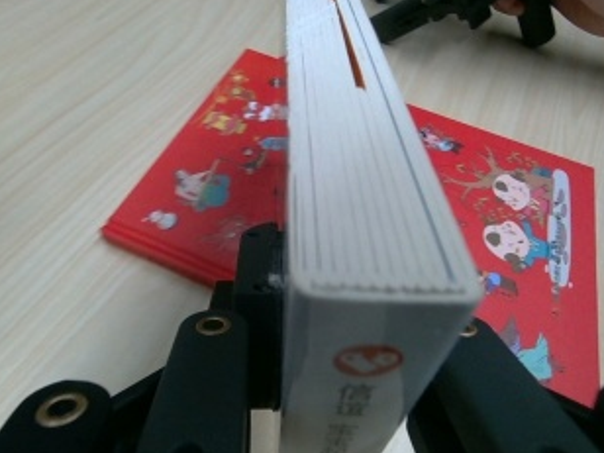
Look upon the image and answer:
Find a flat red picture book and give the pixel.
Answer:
(534, 220)

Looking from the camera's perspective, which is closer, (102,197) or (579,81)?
(102,197)

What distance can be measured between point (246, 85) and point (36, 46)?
0.159m

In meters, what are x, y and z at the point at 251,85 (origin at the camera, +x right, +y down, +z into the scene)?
(-0.034, -0.094, 0.282)

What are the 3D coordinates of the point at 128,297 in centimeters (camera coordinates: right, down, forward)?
(-8.4, 3.4, 19.9)

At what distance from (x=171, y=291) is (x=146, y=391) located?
0.142 meters

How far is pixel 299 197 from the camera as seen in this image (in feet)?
0.173

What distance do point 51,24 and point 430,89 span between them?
0.290m

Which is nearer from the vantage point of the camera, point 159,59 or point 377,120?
point 377,120

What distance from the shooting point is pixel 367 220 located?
0.166ft

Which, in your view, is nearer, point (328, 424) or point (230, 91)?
point (328, 424)

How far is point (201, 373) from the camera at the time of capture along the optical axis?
0.061 metres

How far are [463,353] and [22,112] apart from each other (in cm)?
28.9

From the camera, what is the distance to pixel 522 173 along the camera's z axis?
0.272 m

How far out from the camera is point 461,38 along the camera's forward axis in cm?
37.1

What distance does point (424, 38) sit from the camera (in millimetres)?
362

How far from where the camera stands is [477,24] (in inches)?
13.27

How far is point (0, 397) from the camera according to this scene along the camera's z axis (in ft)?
0.546
